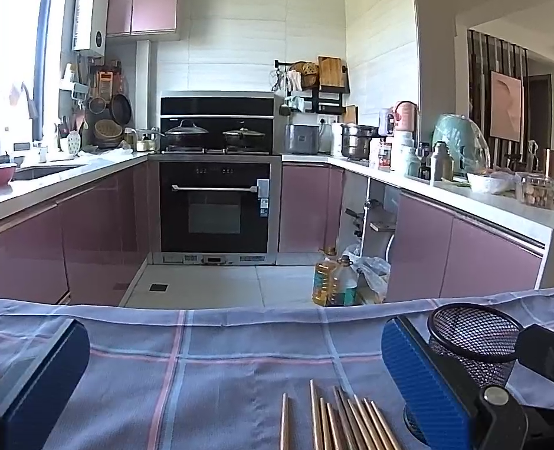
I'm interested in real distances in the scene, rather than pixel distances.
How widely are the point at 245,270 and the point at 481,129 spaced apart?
2.87 m

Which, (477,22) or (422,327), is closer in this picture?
(422,327)

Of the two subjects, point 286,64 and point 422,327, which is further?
point 286,64

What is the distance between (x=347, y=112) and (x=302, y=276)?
1400 millimetres

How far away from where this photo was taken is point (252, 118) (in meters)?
2.76

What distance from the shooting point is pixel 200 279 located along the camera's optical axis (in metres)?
2.35

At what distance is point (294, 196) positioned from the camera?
2.55 metres

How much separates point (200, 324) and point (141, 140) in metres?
2.51

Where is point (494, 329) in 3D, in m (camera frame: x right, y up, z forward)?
(0.196, -0.092, 0.272)

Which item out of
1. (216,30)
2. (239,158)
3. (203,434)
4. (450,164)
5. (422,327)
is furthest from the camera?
(216,30)

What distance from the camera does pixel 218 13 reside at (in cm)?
267.7

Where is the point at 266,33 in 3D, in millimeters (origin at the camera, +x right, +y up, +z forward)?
(-50, 1613, 2782)

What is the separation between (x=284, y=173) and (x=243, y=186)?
0.29 m

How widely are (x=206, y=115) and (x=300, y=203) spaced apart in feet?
3.27

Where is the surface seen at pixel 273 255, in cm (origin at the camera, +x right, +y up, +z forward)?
(-2.4, -22.3, 264.9)

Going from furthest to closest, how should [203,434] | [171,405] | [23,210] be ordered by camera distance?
1. [23,210]
2. [171,405]
3. [203,434]

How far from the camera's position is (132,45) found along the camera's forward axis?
2566 millimetres

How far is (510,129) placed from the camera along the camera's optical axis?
3.32 metres

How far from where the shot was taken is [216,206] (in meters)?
2.49

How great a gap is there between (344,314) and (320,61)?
2.85 metres

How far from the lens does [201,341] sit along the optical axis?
38.3 centimetres

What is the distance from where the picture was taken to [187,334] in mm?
392

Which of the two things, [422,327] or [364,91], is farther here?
[364,91]
